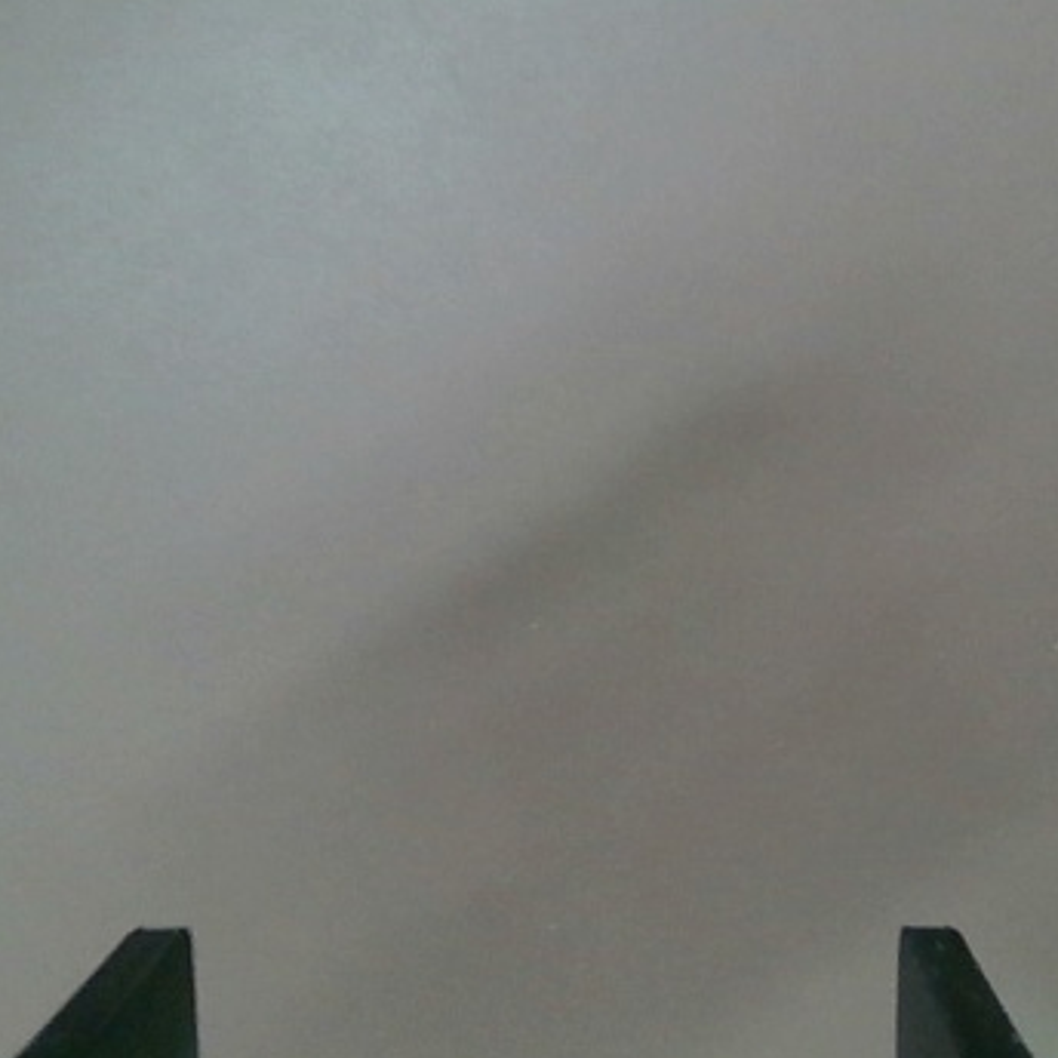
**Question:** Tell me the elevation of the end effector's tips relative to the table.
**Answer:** 37.5 cm

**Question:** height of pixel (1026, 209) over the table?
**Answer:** 0.0 cm

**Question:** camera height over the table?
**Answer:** 51.9 cm

